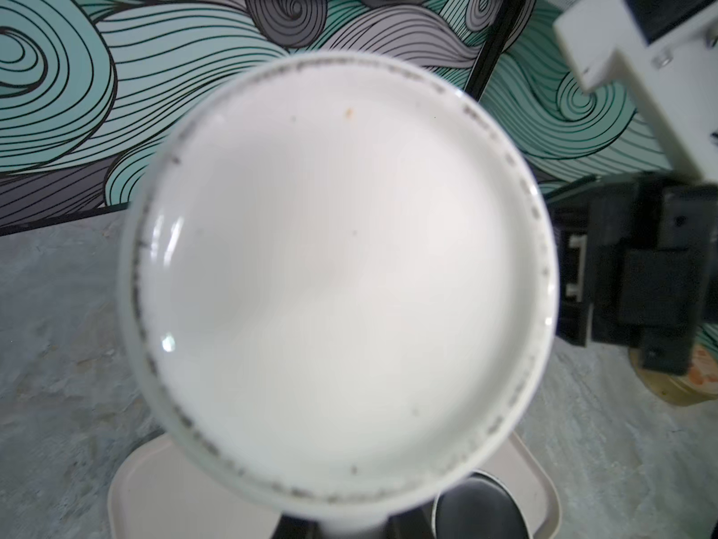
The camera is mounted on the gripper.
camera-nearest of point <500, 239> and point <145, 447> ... point <500, 239>
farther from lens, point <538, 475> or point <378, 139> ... point <538, 475>
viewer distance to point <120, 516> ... 25 cm
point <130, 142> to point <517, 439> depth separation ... 8 cm
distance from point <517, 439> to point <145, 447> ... 39 cm
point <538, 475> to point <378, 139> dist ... 42 cm
